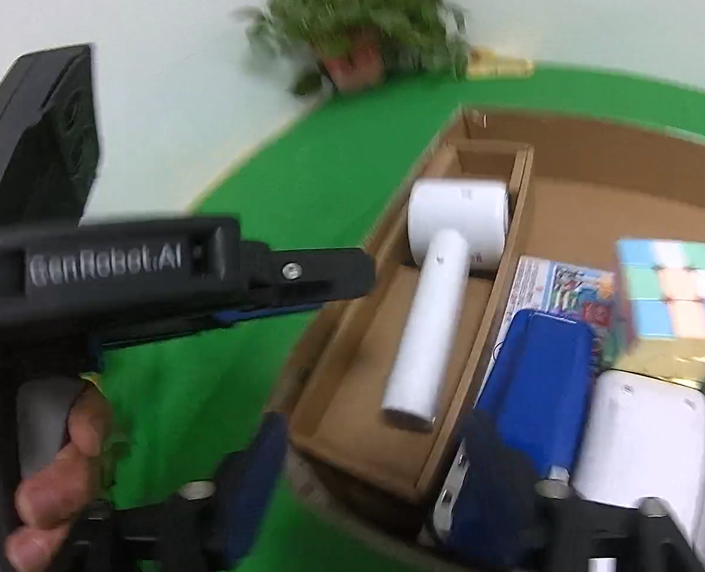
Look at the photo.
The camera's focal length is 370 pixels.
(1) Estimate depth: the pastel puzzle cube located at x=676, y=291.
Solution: 4 inches from the camera.
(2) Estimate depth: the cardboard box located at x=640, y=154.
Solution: 10 inches from the camera.
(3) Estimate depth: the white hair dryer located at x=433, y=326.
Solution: 7 inches from the camera.
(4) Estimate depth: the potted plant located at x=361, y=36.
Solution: 27 inches from the camera.
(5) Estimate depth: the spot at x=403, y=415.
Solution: 6 inches from the camera.
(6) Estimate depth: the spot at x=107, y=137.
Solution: 21 inches from the camera.
